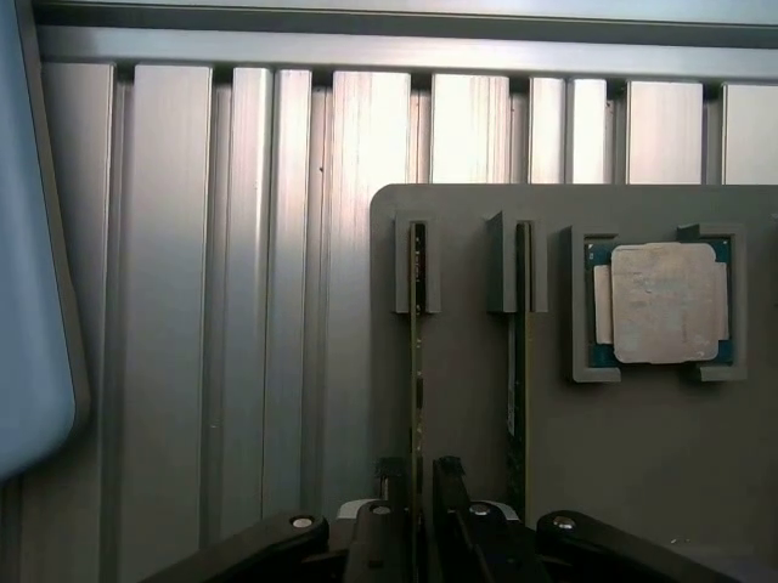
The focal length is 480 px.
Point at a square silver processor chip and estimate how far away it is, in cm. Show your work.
Location: (665, 292)
Edge pixels: (666, 242), (670, 363)
Size in the image = √((670 - 666)² + (363 - 242)²) = 121 px
Physical size ≈ 4.3 cm
Depth = focal length · physical size / size in the image = 480 · 4.3 / 121 = 17.1 cm
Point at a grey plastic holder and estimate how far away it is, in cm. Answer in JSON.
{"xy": [503, 227], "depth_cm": 16.2}
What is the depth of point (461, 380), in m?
0.183
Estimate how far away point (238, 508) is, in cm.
18.9
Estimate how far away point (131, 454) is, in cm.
18.8
